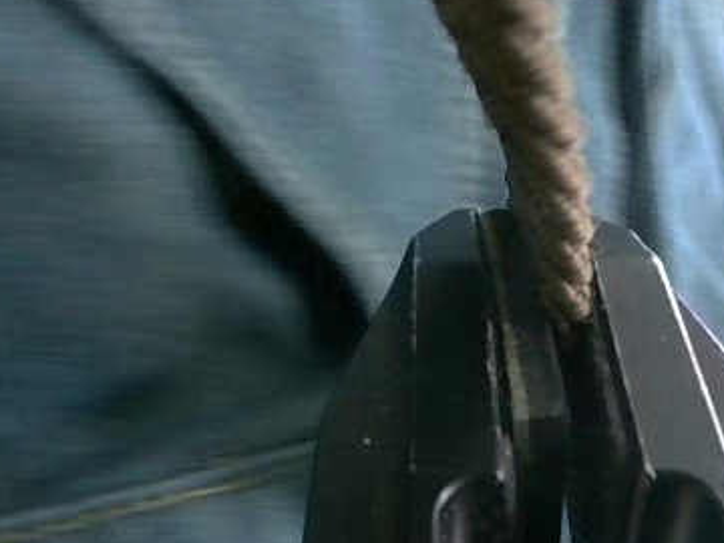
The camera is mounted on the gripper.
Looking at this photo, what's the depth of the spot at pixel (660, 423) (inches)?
2.3in
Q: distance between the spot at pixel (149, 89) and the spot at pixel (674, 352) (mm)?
71mm
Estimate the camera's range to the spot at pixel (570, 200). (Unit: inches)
2.5in
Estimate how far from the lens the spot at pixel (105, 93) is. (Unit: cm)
9.9cm
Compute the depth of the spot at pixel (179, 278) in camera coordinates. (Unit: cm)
10.5cm
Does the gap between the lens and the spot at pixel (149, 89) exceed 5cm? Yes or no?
yes
